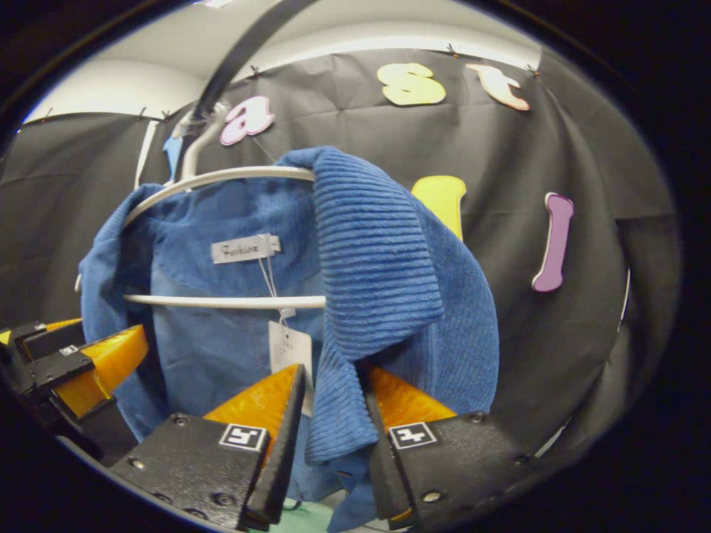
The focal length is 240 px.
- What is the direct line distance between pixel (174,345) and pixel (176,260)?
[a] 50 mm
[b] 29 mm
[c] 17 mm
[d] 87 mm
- d
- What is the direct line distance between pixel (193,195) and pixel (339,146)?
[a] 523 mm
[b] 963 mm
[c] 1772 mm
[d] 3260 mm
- a
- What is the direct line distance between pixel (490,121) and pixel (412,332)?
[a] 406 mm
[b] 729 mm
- b
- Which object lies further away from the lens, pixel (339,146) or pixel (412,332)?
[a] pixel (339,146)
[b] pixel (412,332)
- a
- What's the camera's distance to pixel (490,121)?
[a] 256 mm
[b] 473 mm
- b
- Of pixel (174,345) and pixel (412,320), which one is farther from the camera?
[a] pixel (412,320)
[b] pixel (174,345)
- b
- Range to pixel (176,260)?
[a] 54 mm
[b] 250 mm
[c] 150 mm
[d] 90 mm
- c
